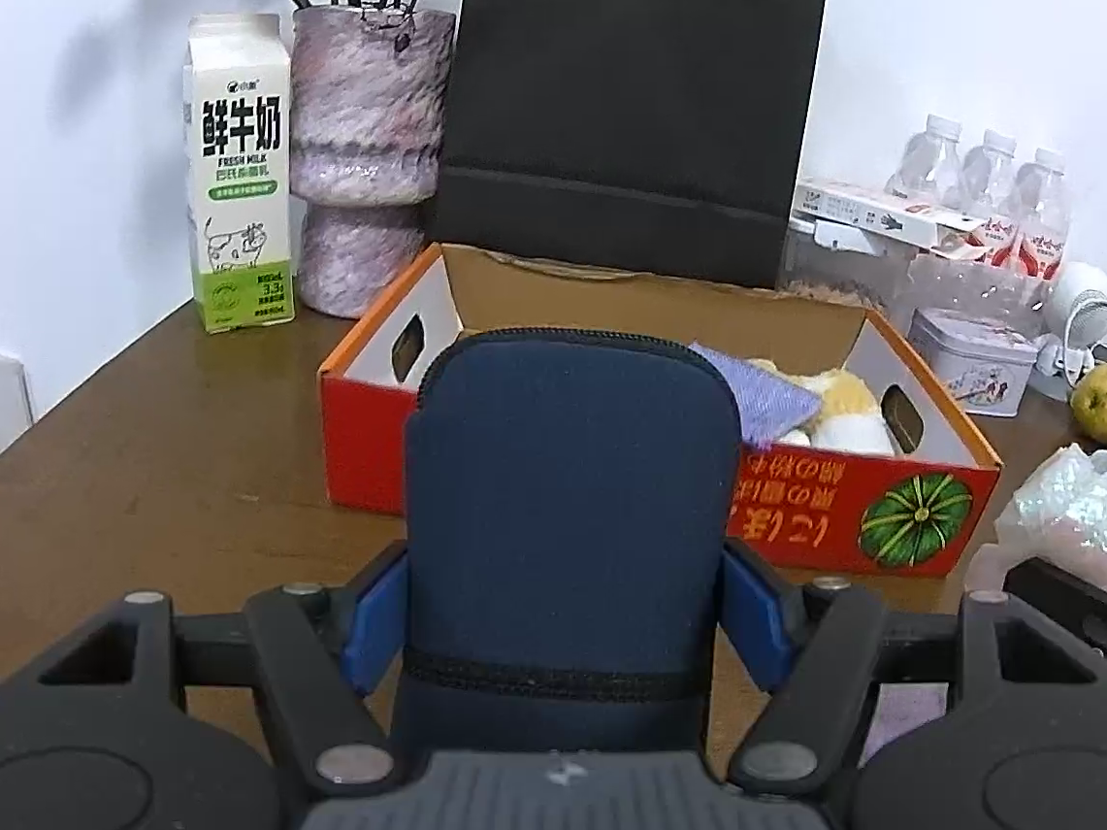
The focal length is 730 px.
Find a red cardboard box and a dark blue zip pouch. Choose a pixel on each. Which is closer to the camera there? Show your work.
Red cardboard box: at (845, 510), depth ~ 31.2 cm
Dark blue zip pouch: at (569, 505), depth ~ 13.2 cm
Depths: 13.2 < 31.2
Answer: dark blue zip pouch
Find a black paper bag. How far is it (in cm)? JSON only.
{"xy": [632, 107], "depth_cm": 47.0}
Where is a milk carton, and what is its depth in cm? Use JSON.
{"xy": [239, 175], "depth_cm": 45.5}
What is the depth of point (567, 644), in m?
0.129
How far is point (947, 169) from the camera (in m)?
0.552
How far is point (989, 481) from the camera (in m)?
0.300
